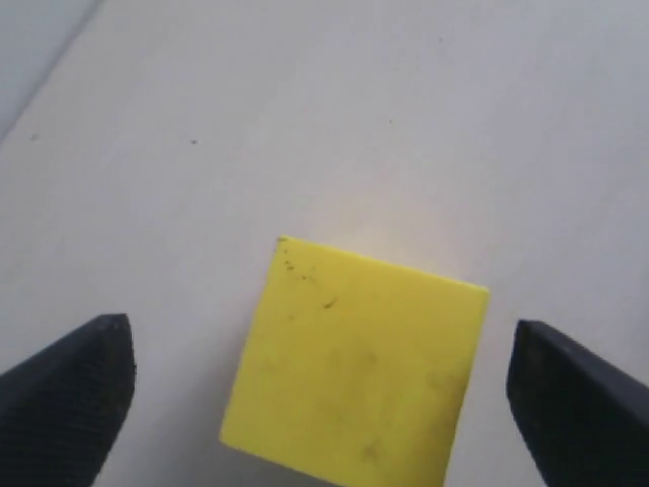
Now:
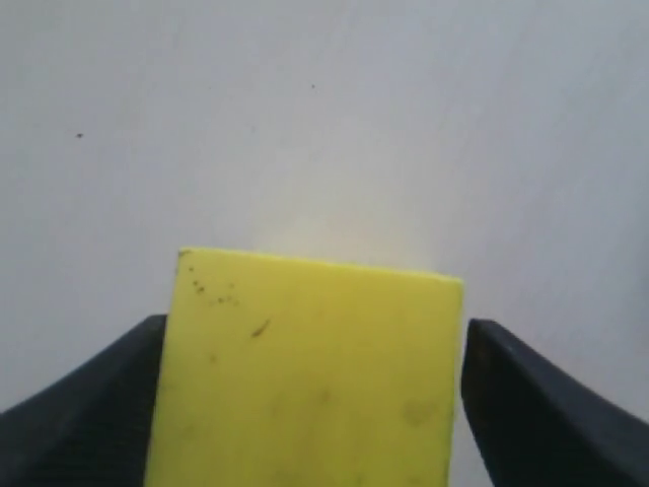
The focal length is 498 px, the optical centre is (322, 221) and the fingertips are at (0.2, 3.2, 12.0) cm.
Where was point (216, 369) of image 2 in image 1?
[293, 326]
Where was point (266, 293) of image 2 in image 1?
[340, 278]
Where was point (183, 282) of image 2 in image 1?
[278, 260]
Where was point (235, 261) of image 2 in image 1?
[321, 251]
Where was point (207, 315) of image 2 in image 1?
[292, 286]
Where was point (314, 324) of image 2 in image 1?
[374, 305]
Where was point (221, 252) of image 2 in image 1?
[308, 243]
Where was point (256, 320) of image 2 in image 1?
[328, 295]
